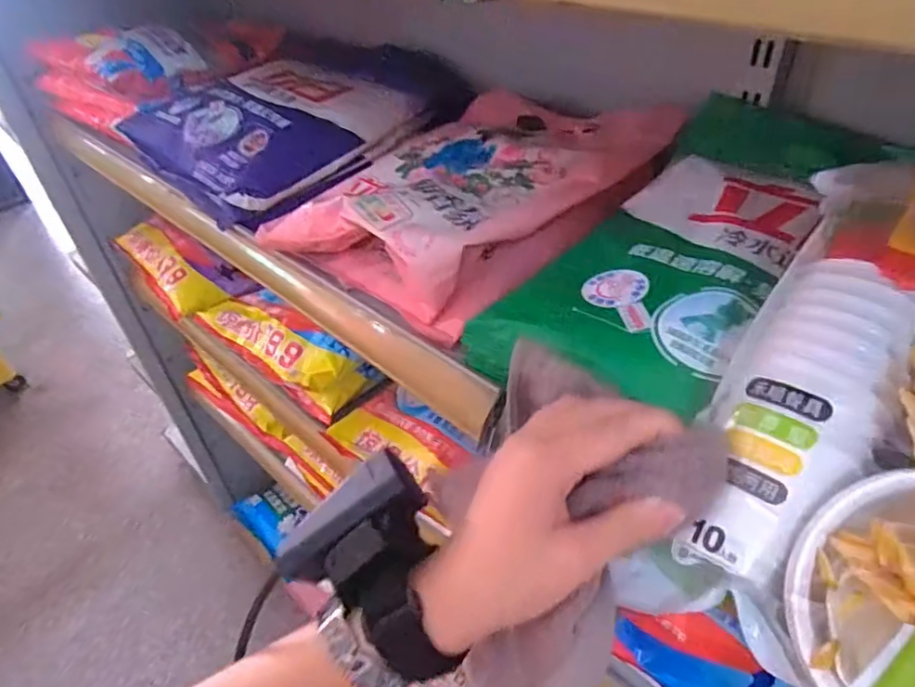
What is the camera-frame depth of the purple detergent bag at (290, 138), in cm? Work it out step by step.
Edge pixels: (175, 188), (430, 54)
True size across the view ≈ 34.0 cm
Size in pixels = sqrt((430 - 175)^2 + (188 - 54)^2) = 288 px
Focal length ≈ 590 px
Depth = focal length * true size / size in pixels = 590 * 34.0 / 288 = 69.7 cm
